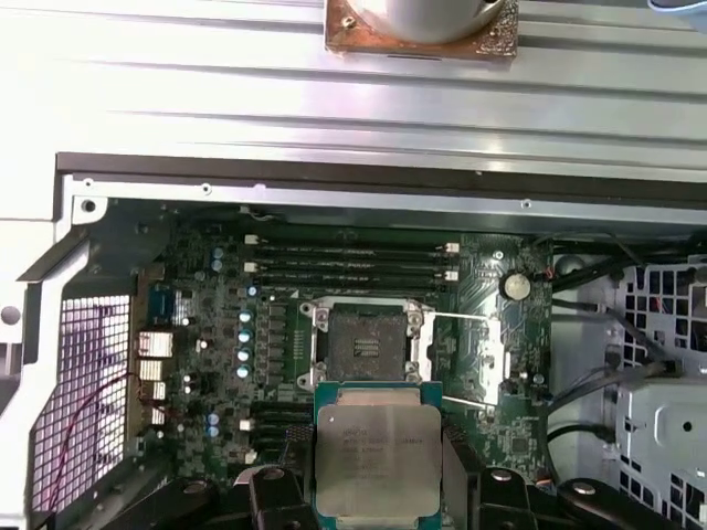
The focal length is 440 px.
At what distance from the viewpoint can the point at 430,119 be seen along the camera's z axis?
14.21 inches

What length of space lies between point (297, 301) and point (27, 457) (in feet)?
0.61

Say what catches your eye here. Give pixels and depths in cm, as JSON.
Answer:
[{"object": "cpu", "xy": [376, 453], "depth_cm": 14.8}]

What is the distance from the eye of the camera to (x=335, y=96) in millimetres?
359

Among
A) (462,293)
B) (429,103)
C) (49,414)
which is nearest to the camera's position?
(49,414)

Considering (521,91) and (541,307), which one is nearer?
(541,307)

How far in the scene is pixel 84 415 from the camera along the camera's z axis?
0.24 meters

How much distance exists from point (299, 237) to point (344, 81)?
0.14 metres

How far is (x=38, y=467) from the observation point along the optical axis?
0.20 metres

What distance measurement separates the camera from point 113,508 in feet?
0.82

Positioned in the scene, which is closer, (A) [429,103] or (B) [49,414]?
(B) [49,414]

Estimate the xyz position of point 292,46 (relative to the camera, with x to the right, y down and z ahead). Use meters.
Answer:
(-0.049, -0.184, 0.359)

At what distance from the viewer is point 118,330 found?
280 mm

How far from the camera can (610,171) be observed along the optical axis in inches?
14.36

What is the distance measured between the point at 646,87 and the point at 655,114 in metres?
0.02

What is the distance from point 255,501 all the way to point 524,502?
0.06 meters

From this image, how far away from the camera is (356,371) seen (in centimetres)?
33.1

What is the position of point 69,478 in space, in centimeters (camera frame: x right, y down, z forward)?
(-15.0, 11.1, 23.0)
